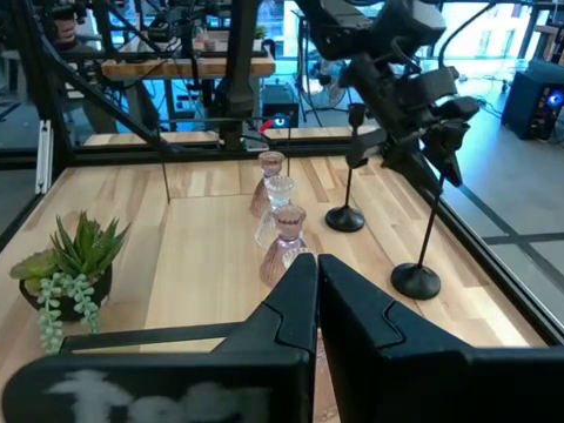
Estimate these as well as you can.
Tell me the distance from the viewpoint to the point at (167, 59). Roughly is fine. about 1702 millimeters
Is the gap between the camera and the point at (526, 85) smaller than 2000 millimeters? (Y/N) N
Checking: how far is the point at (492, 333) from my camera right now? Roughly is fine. about 467 millimeters
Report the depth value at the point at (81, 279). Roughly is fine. about 438 millimeters
